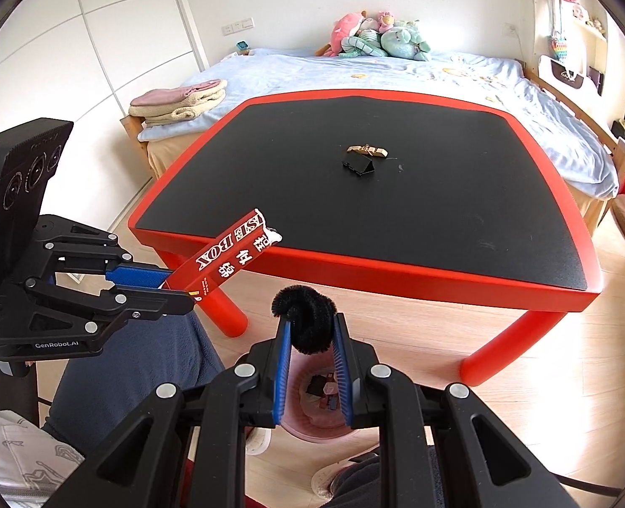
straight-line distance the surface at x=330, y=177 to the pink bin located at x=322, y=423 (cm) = 51.8
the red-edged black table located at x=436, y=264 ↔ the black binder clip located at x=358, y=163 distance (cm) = 17.2
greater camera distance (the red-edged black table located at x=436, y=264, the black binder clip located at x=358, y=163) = black binder clip
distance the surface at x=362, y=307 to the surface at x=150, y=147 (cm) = 106.7
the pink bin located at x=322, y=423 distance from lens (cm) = 50.1
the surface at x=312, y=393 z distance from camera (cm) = 56.0
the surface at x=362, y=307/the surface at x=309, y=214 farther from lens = surface at x=362, y=307
